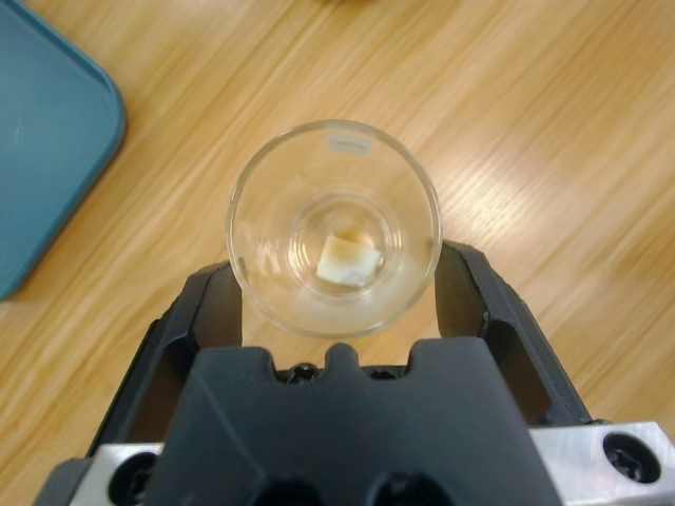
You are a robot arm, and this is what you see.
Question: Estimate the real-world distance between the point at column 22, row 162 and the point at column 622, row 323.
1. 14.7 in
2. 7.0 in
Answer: 1.

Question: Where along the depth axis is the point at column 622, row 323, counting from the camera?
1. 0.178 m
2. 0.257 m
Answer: 1.

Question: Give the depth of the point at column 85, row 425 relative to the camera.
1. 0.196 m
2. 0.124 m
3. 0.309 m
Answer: 1.

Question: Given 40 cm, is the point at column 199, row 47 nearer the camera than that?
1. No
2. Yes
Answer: 2.

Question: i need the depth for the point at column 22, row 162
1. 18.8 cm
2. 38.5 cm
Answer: 1.

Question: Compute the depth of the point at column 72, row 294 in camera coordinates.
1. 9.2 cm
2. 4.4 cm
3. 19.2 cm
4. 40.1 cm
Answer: 3.

